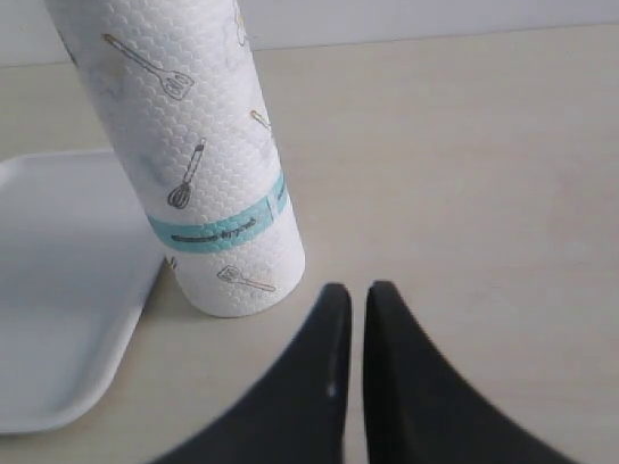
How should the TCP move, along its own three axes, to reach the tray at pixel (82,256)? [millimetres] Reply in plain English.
The hand-frame displacement from the fingertips to the tray at pixel (82,256) is 196 millimetres left, 124 millimetres down and 257 millimetres forward.
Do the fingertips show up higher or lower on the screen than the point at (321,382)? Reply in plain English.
In the picture, the fingertips appear higher than the point at (321,382).
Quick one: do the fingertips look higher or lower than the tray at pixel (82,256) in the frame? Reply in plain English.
The fingertips are lower in the frame.
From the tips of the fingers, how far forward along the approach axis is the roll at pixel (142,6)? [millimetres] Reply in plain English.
The fingertips would come level with the roll at pixel (142,6) after a forward move of 137 millimetres.
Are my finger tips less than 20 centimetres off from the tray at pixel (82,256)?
no
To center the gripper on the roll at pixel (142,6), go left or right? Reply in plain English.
Relative to the gripper, the roll at pixel (142,6) is on the left.
